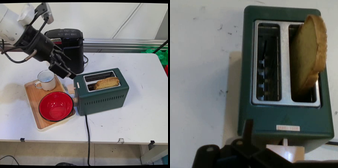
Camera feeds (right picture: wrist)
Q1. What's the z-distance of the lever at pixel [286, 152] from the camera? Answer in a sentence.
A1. The camera is 28.9 centimetres from the lever at pixel [286, 152].

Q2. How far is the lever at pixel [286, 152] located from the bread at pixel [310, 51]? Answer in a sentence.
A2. That's roughly 13.6 centimetres.

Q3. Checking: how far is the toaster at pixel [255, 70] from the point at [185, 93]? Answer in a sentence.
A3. The distance is about 21.2 centimetres.

